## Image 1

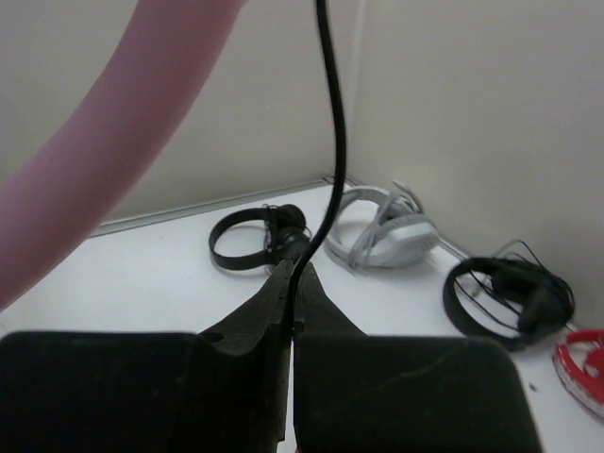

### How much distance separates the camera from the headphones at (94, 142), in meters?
The headphones at (94, 142) sits about 0.113 m away.

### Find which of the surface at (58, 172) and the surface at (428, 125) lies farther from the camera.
It would be the surface at (428, 125).

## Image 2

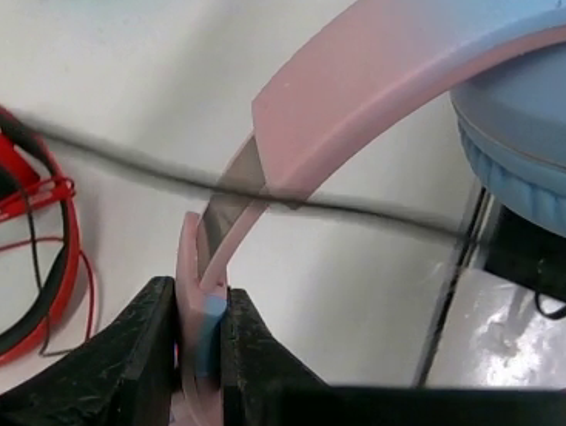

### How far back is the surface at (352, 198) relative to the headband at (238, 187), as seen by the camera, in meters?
Just about 0.354 m.

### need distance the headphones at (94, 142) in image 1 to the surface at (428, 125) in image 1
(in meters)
Around 0.719 m, point to point.

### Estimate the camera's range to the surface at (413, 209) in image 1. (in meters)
That's 0.654 m.

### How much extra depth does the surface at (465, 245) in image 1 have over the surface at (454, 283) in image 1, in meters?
0.110 m more distance.

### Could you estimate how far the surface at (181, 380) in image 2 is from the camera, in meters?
Looks like 0.130 m.

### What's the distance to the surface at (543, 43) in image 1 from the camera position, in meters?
That's 0.534 m.

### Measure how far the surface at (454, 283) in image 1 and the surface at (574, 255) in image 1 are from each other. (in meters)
Straight line: 0.182 m.

